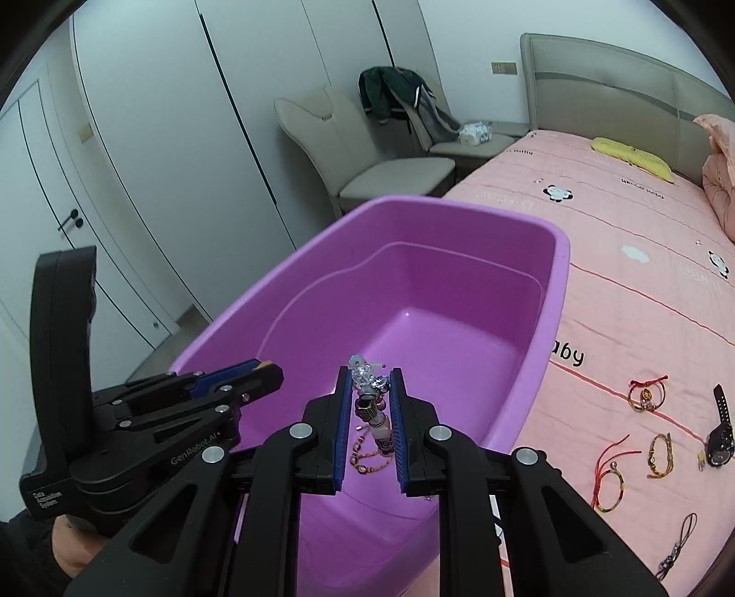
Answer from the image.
In camera coordinates, the spot at pixel (577, 145) has a depth of 90.6 centimeters.
The purple tub at pixel (557, 294) has a depth from the camera of 17.5 centimeters.
The z-distance from the camera to the spot at pixel (266, 368) is 17.5 centimeters.
The spot at pixel (257, 177) sits 100.6 centimeters from the camera.
In the comparison between the spot at pixel (484, 144) and the spot at pixel (598, 354), the closer to the camera is the spot at pixel (598, 354).
The spot at pixel (158, 428) has a depth from the camera of 9.2 centimeters.
The purple tub at pixel (557, 294) lies at a distance from the spot at pixel (158, 428) of about 25.5 centimeters.
